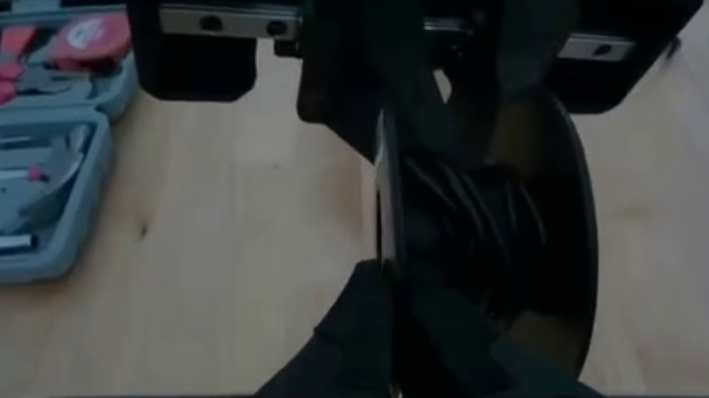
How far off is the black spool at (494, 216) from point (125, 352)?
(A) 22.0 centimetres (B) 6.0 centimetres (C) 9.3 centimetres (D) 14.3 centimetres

A

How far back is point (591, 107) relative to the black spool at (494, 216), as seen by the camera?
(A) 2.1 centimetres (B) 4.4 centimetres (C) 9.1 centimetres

C

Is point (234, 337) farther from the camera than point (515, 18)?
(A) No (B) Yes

B

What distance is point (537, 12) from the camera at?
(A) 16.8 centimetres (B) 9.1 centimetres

A

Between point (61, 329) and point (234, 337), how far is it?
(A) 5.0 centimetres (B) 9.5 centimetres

B

